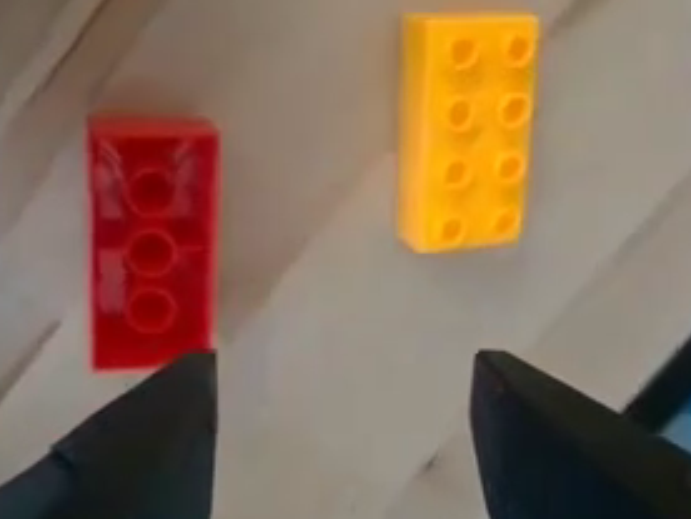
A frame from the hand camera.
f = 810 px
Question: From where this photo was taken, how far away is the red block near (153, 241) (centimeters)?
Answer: Around 21.4 centimeters.

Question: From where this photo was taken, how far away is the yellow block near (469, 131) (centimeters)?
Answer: Around 22.6 centimeters.

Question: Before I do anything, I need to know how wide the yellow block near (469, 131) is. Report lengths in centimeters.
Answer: About 3.7 centimeters, judging by the image.

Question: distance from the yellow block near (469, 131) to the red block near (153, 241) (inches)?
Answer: About 3.6 inches, straight-line.

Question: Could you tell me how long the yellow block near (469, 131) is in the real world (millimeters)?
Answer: Probably 65 millimeters.

